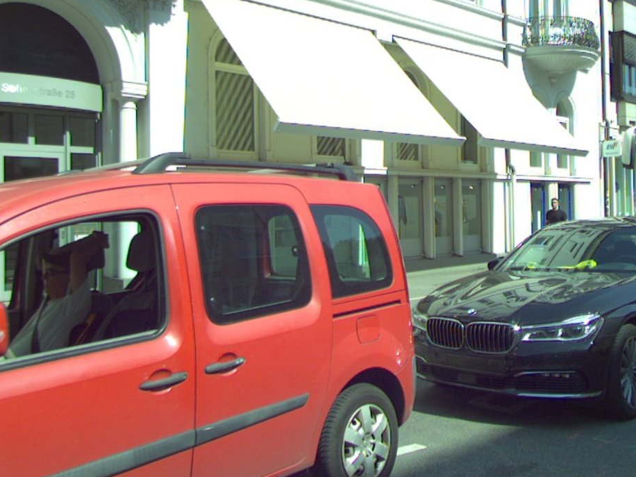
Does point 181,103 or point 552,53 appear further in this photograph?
point 552,53

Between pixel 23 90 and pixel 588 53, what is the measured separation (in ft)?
48.7

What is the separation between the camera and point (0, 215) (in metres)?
2.57

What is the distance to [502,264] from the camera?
22.5 ft

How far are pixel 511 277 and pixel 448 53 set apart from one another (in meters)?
10.9

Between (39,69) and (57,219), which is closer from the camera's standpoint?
(57,219)

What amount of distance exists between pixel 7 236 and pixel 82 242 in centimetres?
134

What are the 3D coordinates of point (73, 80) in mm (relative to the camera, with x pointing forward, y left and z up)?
(10381, 3718, 2312)

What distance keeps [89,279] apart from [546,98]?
1782cm

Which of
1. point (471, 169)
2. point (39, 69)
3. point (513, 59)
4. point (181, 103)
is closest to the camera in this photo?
point (39, 69)

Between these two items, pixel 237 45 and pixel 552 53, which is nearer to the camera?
pixel 237 45

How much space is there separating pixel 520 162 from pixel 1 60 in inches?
514

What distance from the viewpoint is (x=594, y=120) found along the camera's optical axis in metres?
21.4

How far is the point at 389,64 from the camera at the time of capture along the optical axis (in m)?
13.3

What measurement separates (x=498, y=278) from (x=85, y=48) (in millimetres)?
7935

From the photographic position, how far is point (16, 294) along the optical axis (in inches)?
162

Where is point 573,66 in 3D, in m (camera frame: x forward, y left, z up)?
(19.42, -7.30, 4.73)

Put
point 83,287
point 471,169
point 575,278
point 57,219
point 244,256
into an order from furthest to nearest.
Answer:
point 471,169 > point 575,278 > point 244,256 > point 83,287 > point 57,219

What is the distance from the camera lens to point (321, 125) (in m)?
10.2

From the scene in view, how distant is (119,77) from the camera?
1062cm

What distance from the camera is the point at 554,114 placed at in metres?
19.5

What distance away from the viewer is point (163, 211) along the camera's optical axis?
3.07 m

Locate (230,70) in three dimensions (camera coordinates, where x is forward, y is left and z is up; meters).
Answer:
(12.25, 1.58, 2.91)
